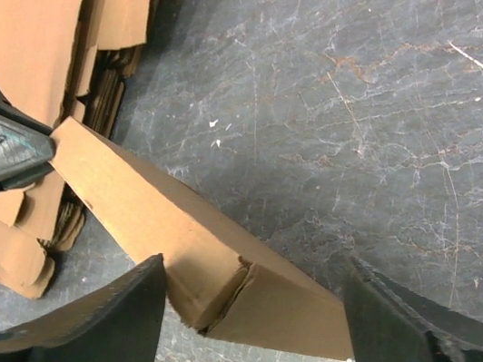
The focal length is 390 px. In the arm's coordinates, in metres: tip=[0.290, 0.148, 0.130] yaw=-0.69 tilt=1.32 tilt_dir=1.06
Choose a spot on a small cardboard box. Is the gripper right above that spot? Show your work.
Small cardboard box: pixel (244, 297)
Going straight down, the gripper lands at: (253, 263)
Offset right in the image: about 0.000 m
Offset up in the image: about -0.014 m
Image right, in the arm's axes = (cos(yaw), sin(yaw)) = (cos(-0.69), sin(-0.69)) = (0.771, -0.637)
Image up, in the arm's axes = (-sin(yaw), cos(yaw)) = (0.637, 0.771)
Move = offset right * image right + offset up * image up = 0.000 * (0.771, -0.637) + (-0.014) * (0.637, 0.771) = (-0.009, -0.011) m
New position = tip + move = (0.290, 0.148) + (-0.009, -0.011) = (0.281, 0.137) m
Length of the move = sqrt((-0.009)^2 + (-0.011)^2) = 0.014 m
Lined up (within 0.02 m)? 0.014 < 0.02, so yes
